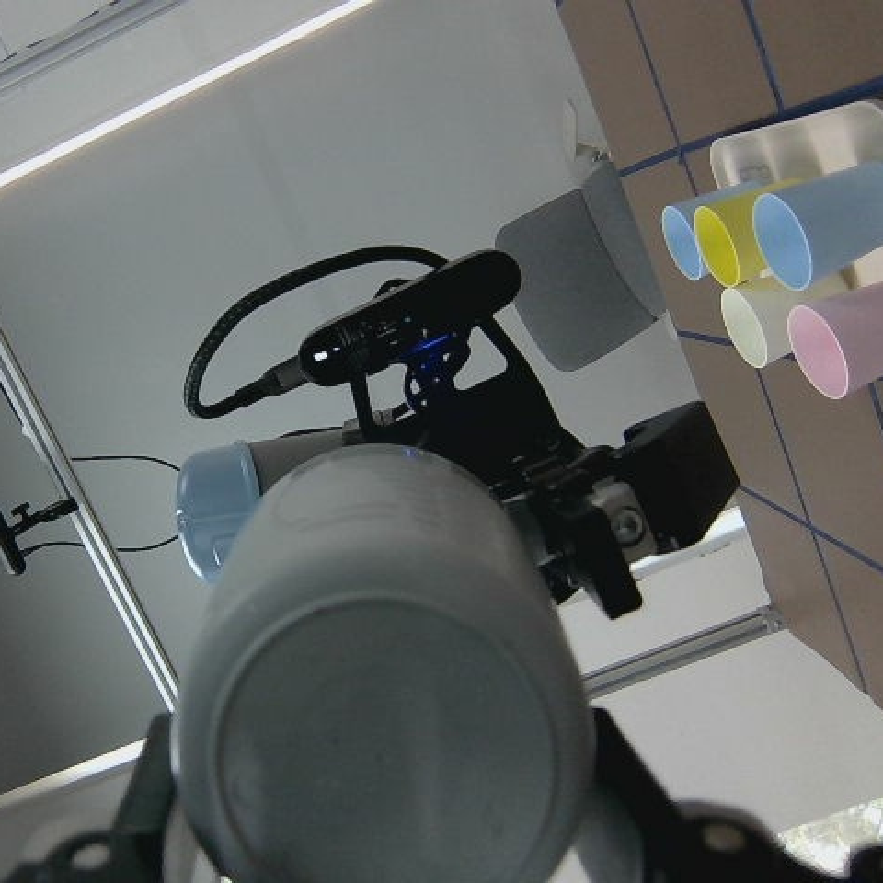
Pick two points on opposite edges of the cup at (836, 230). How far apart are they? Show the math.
True size ≈ 6.2 cm
Endpoints: (820, 179), (847, 263)
Apparent size = √((847 - 820)² + (263 - 179)²) = 88 px
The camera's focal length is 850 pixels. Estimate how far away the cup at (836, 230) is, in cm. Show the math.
Distance from the camera = focal length × true size / apparent size = 850 × 6.2 / 88 = 59.9 cm
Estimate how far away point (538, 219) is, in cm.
214.7
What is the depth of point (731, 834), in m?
0.107
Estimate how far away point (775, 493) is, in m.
1.112
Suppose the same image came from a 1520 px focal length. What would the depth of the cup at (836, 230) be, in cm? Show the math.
Distance from the camera = focal length × true size / apparent size = 1520 × 6.2 / 88 = 107.1 cm
